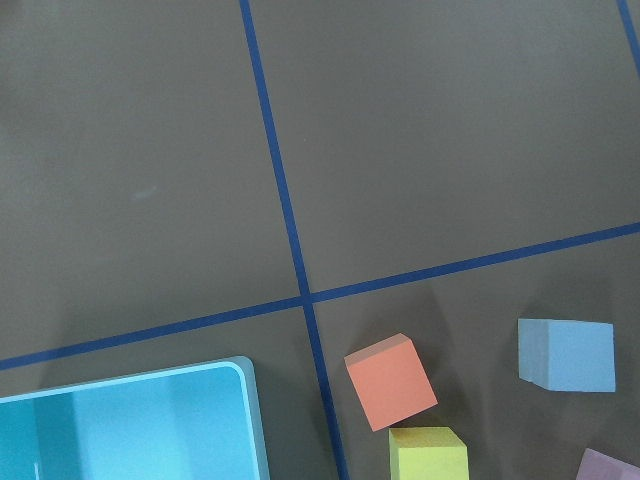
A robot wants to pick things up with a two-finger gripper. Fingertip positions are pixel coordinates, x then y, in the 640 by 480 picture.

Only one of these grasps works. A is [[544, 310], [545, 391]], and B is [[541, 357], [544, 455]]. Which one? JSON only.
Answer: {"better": "A", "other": "finger_hits_object"}

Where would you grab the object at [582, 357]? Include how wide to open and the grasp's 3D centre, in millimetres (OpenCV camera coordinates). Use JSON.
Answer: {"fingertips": [[533, 312], [587, 395]], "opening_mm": 90, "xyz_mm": [224, 105, 432]}

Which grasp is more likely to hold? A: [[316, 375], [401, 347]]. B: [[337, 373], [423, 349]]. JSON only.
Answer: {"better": "B", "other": "finger_hits_object"}

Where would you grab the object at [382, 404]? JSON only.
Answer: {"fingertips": [[346, 395], [427, 360]]}

